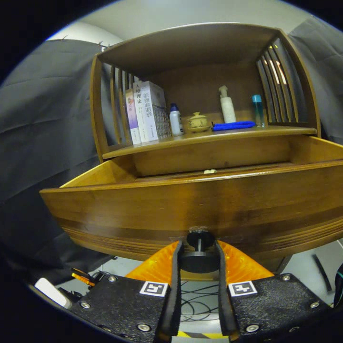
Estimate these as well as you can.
Prompt: Which is the closer of the two, the wooden drawer at pixel 218,205 or the pump bottle at pixel 227,105?
Response: The wooden drawer.

Prompt: Let me know the depth of the teal tube at pixel 257,109. Answer in cm.
Response: 46.8 centimeters.

Prompt: Check which of the blue cloth at pixel 233,125 and the small white bottle at pixel 175,120 is farther from the camera.
Response: The small white bottle.

